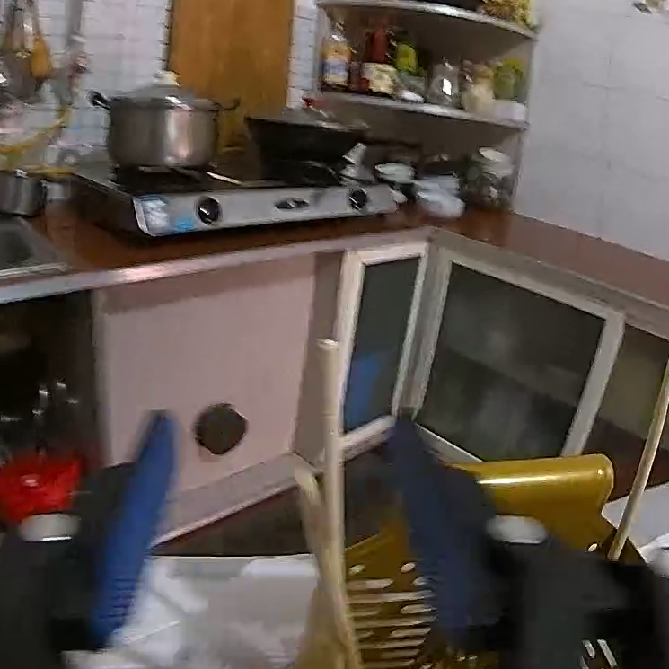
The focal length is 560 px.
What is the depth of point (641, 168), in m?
1.432
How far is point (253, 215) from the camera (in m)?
1.100
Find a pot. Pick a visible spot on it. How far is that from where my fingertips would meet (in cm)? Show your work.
Where the fingertips would meet: pixel (278, 432), depth ~ 13.1 cm
Pot: pixel (162, 127), depth ~ 105.5 cm
Ahead = object depth - fingertip depth = 105.5 - 13.1 = 92.4 cm
Right of the fingertips ~ -23.1 cm
Down from the fingertips ~ -35.3 cm
Total distance = sqrt(ahead**2 + right**2 + down**2) = sqrt(92.4**2 + (-23.1)**2 + (-35.3)**2) = 101.6 cm
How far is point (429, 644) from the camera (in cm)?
22.8
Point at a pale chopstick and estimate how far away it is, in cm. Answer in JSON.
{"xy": [666, 386], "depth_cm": 20.4}
